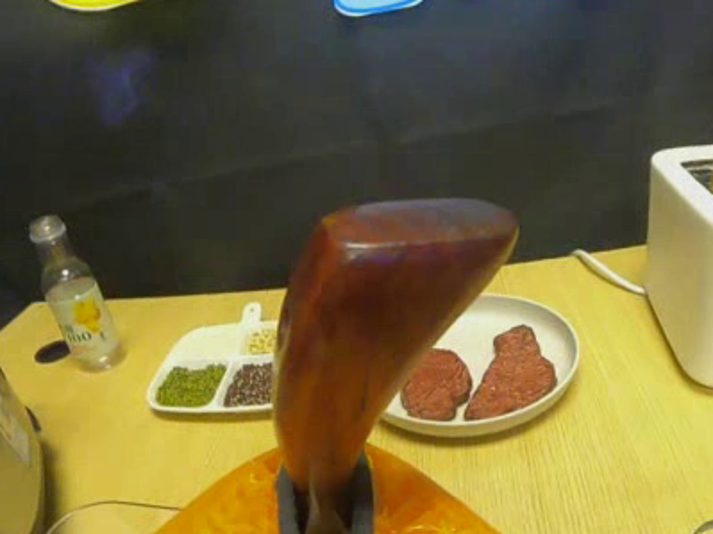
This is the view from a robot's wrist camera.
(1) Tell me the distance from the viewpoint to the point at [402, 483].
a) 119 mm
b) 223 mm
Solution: a)
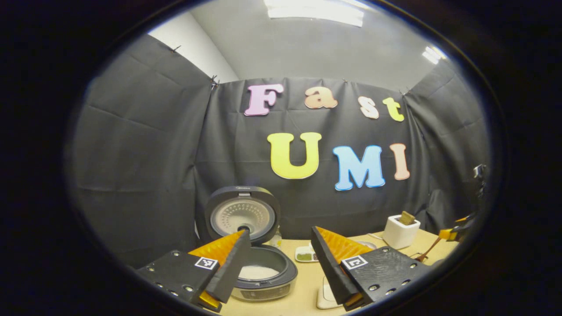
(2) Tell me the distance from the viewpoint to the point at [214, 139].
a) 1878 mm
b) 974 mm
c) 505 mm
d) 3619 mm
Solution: b)
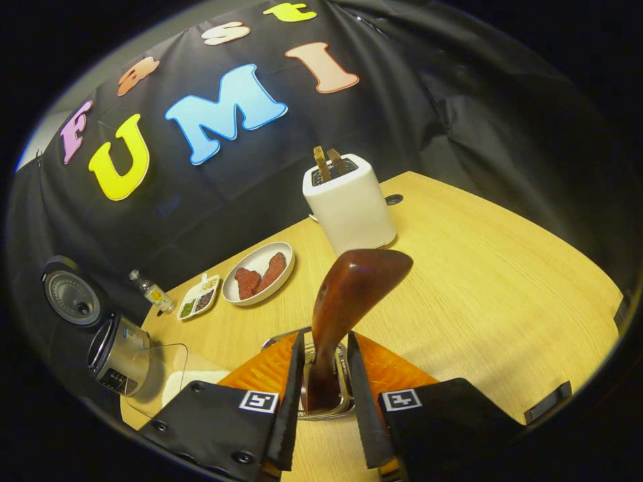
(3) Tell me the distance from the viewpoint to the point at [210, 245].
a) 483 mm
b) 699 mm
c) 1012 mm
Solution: b)
